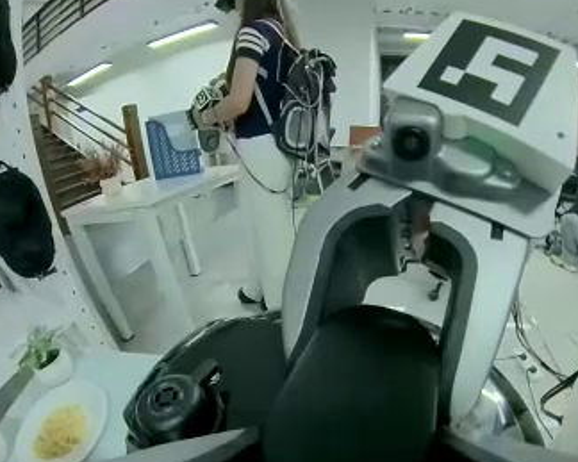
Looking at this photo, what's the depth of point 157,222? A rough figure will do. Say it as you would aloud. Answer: one hundred four centimetres
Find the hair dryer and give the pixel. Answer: not found
